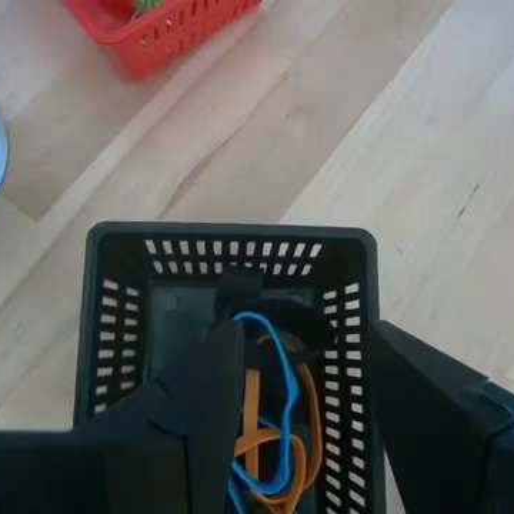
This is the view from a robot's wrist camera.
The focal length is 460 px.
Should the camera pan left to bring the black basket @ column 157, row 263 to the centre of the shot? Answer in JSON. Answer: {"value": "yes"}
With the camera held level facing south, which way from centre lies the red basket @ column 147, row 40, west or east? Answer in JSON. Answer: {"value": "east"}
